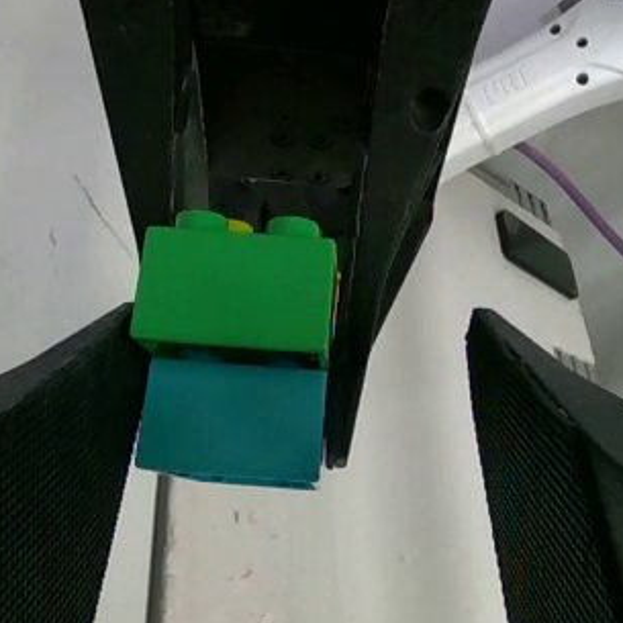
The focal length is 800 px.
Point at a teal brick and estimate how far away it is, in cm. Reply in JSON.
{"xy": [229, 421], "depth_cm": 13.2}
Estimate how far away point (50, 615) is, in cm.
10.2
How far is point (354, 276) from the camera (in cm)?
16.2
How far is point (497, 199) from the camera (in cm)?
101.5
